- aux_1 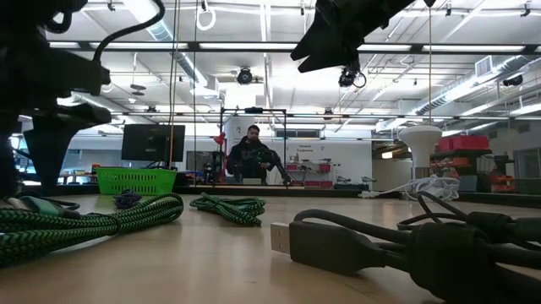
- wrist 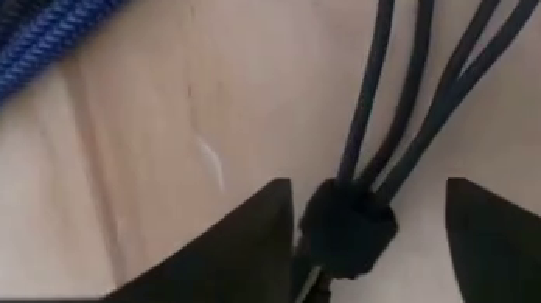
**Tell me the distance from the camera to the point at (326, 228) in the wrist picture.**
Approx. 4.7 inches

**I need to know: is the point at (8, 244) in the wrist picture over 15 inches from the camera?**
No

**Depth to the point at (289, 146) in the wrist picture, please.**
Approx. 5.2 inches

